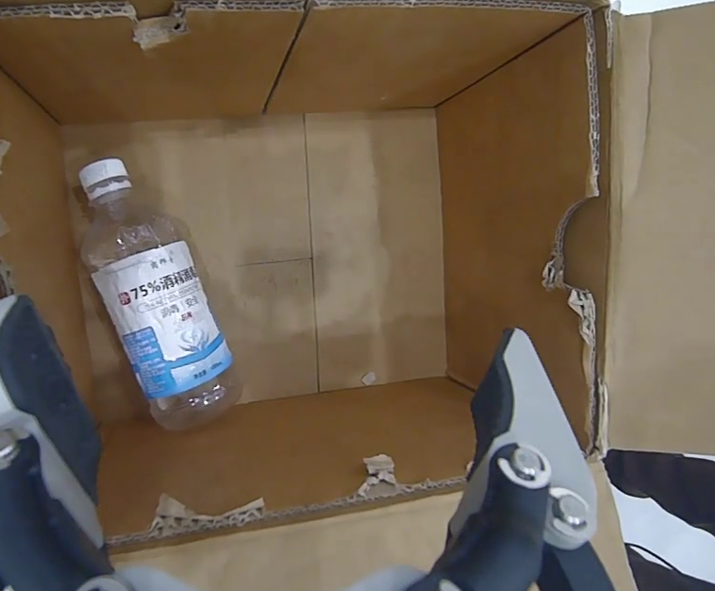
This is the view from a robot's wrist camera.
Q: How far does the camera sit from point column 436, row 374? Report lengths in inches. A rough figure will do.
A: 16 in
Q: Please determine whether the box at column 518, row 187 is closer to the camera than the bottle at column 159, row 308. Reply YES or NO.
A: NO
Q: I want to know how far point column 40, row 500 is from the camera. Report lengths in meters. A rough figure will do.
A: 0.06 m
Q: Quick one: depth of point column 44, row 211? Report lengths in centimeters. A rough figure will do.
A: 25 cm
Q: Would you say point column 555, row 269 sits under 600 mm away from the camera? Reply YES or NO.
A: YES
